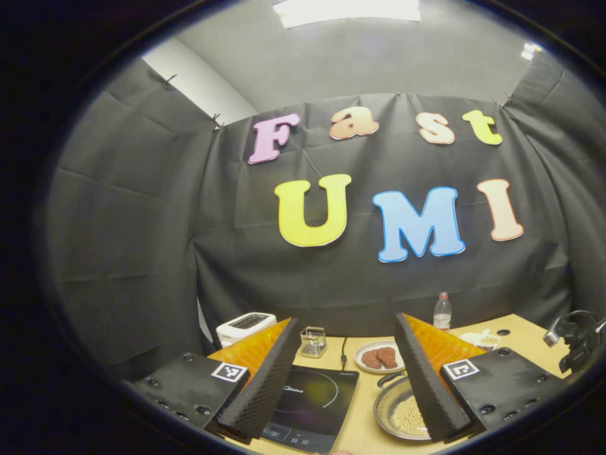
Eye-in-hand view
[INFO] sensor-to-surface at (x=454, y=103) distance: 68.5 centimeters
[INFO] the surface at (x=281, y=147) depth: 98.2 centimeters
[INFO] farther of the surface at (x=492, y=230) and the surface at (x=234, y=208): the surface at (x=234, y=208)
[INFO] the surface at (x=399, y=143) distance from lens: 77.1 centimeters
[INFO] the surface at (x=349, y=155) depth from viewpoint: 84.4 centimeters
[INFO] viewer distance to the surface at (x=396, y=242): 70.8 centimeters
